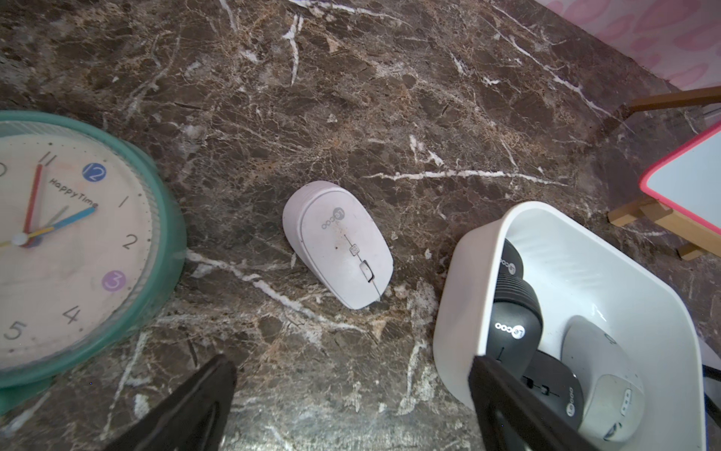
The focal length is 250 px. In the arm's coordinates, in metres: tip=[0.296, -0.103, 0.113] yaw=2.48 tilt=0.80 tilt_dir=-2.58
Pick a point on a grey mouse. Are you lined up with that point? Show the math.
Grey mouse: at (593, 351)
Going straight down, the gripper lands at: (307, 334)
Gap right in the image ≈ 0.274 m
Gap up in the image ≈ -0.023 m
Image right, in the arm's axes = (cos(yaw), sin(yaw)) = (cos(2.48), sin(2.48)) = (-0.789, 0.614)
Image up, in the arm's axes = (-sin(yaw), cos(yaw)) = (-0.614, -0.789)
Move = gap right × image right + gap up × image up = 0.274 × (-0.789, 0.614) + (-0.023) × (-0.614, -0.789) = (-0.202, 0.186) m
New position = tip + move = (0.296, -0.103) + (-0.202, 0.186) = (0.094, 0.083) m
Length of the move = √((-0.202)² + 0.186²) = 0.275 m
Lined up (within 0.02 m)? 0.275 ≥ 0.02, so no
